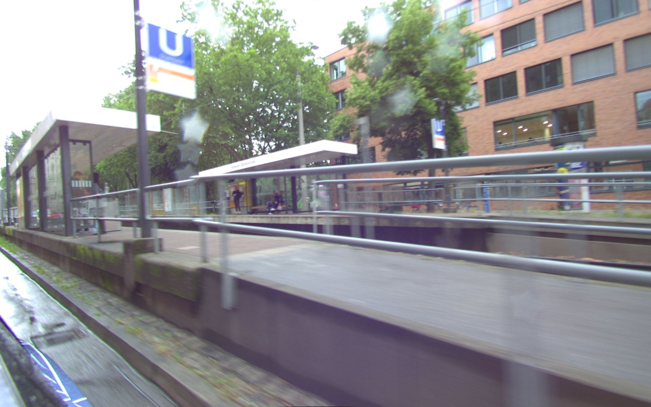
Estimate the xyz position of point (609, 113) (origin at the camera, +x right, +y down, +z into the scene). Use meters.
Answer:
(17.94, -5.40, 21.04)

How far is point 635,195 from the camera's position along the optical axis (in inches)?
800

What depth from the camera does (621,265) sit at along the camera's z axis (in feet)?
23.4

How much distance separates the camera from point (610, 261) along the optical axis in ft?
23.8

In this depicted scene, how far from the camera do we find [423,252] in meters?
10.1

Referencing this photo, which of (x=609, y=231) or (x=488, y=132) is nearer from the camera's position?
(x=609, y=231)

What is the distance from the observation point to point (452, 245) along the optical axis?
36.0 ft

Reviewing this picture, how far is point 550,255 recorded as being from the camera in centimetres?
867

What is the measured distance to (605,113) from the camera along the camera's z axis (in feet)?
69.5

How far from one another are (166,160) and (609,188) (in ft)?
126

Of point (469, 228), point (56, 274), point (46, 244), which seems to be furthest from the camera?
point (469, 228)

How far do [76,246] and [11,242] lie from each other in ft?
38.4

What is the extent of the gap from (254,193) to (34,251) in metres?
11.1

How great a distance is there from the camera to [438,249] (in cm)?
1102

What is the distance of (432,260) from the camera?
8.39 m

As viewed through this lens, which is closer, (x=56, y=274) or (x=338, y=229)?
(x=56, y=274)

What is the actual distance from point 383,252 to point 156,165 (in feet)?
94.9

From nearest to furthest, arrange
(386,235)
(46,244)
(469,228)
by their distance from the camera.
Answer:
(46,244)
(469,228)
(386,235)

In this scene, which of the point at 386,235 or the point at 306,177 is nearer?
the point at 386,235

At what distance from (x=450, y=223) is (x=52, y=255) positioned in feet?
36.2

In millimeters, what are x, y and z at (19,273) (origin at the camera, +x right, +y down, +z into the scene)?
(-7552, 1744, 8474)

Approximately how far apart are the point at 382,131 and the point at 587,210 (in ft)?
57.3

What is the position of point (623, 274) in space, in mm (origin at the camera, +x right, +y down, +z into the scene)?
(6131, 1410, 6840)
